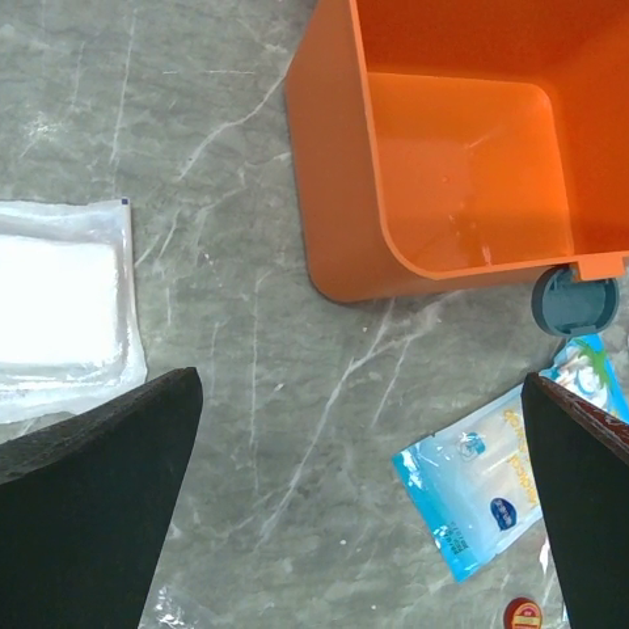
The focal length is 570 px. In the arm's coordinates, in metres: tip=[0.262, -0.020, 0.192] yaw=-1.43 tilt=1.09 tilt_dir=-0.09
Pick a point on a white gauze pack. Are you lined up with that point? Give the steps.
White gauze pack: at (26, 308)
Spot straight below the gripper: (239, 392)
Offset right in the picture ≈ -0.104 m
Offset up in the picture ≈ 0.037 m
Picture right, in the arm's axes = (cos(yaw), sin(yaw)) = (cos(-1.43), sin(-1.43)) = (0.140, -0.990)
Picture up, in the arm's axes = (-sin(yaw), cos(yaw)) = (0.990, 0.140)
Move = offset right × picture right + offset up × picture up = -0.104 × (0.140, -0.990) + 0.037 × (0.990, 0.140) = (0.022, 0.108) m
Goal = tip + move = (0.262, -0.020) + (0.022, 0.108) = (0.284, 0.088) m
Length of the move = √(0.022² + 0.108²) = 0.110 m
Lined up (within 0.02 m)? 0.110 ≥ 0.02, so no
